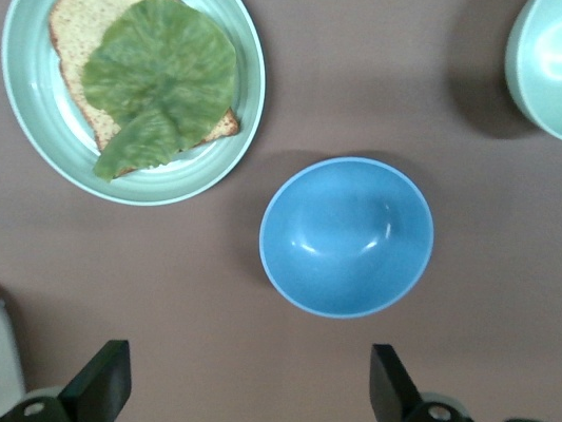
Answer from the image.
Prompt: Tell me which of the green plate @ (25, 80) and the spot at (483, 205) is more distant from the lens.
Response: The spot at (483, 205)

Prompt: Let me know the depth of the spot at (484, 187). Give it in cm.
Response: Approx. 36.3 cm

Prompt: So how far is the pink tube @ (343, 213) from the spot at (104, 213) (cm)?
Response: No pink tube in this image

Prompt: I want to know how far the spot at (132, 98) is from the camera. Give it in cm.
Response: Approx. 30.9 cm

